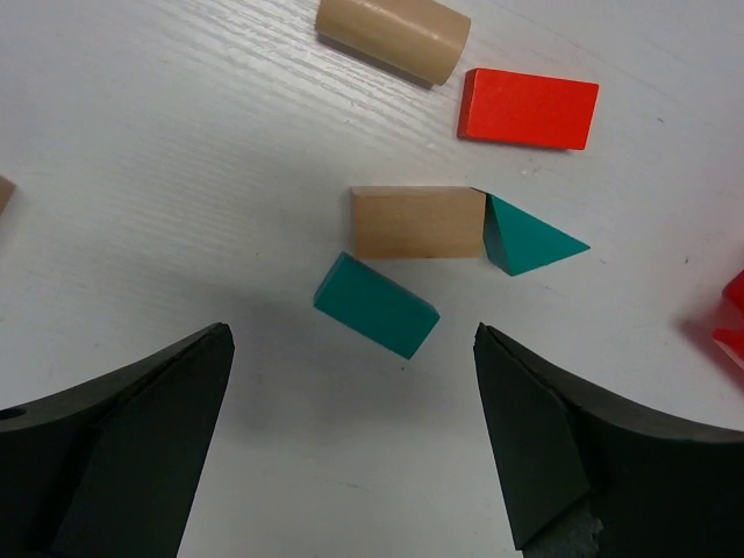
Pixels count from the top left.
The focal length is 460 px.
Operator: Should the red block seen at 509,107 be moved right or left so that it lands in the horizontal middle of the photo?
1: left
2: right
Robot: 1
Operator: From the camera's view, compared with the teal block seen at 355,295, is the red block seen at 509,107 right or left?
1: left
2: right
Robot: 2
Operator: Would the tan cylinder need to move right to be level horizontally with the gripper, the gripper staying put?
1: No
2: Yes
Robot: 1
Operator: with the tan cylinder as reference, is the teal block seen at 355,295 up or down in the image
1: up
2: down
Robot: 2
Operator: If the gripper moves 3.6 cm forward, will its fingertips overshoot the tan cylinder?
1: Yes
2: No
Robot: 2
